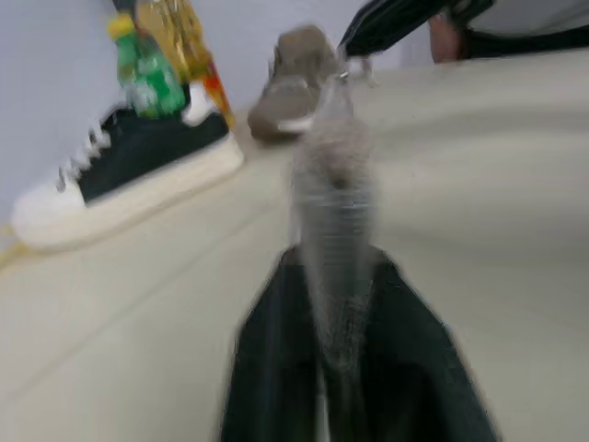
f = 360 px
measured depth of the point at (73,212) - 38 centimetres.
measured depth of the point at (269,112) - 46 centimetres.
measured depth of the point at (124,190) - 39 centimetres.
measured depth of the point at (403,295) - 6 centimetres.
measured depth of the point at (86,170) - 39 centimetres.
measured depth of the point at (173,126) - 40 centimetres.
